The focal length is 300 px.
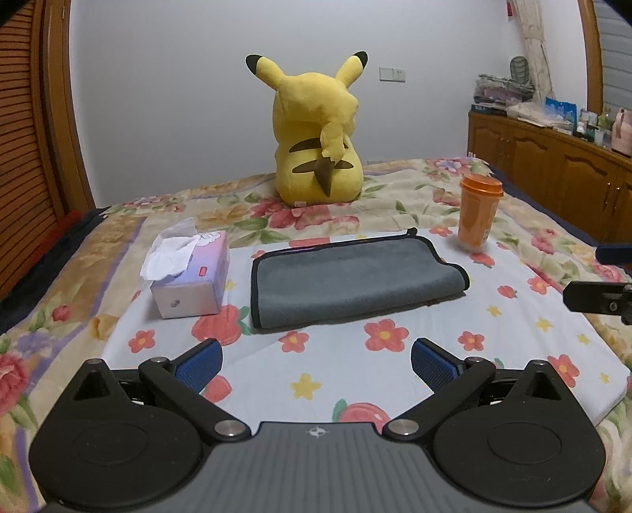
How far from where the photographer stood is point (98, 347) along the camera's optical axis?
33.2cm

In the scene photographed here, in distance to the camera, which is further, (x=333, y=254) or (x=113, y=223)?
(x=113, y=223)

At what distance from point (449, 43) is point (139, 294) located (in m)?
2.14

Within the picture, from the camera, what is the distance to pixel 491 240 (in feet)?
1.77

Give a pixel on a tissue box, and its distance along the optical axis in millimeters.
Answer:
[190,276], 357 millimeters

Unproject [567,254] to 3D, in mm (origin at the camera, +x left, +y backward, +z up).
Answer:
(-588, -512, 47)

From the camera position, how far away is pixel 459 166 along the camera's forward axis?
1.00 metres

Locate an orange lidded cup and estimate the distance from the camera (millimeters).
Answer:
[478,213], 453 millimeters

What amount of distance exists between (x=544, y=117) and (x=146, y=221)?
73.68 inches

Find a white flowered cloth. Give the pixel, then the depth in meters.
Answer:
(395, 379), 0.285 meters

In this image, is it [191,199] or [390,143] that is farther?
[390,143]

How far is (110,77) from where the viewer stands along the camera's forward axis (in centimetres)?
109.4

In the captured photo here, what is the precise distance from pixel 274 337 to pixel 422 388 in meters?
0.18

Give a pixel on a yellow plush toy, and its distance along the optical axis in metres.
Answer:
(320, 134), 0.648 metres

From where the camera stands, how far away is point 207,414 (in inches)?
2.55

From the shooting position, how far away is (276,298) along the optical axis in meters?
0.37

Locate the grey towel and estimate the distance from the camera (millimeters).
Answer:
(356, 280), 415 millimeters

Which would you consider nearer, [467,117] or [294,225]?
[294,225]

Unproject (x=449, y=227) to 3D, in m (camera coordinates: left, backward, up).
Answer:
(-0.279, -0.586, 0.100)

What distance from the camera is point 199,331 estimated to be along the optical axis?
1.159ft

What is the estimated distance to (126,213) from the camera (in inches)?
29.06

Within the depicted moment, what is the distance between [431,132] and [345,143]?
1.31m
